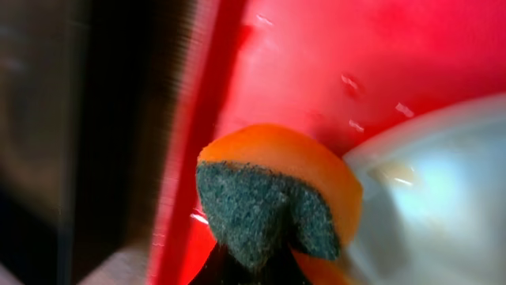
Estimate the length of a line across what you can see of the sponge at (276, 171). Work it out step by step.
Physical size ≈ 3.7 cm
Opposite edges: (268, 124), (288, 243)
Size in the image = √((288 - 268)² + (243 - 124)²) = 121 px
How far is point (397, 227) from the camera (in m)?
0.103
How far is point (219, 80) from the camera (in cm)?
12.2
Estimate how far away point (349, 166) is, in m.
0.107
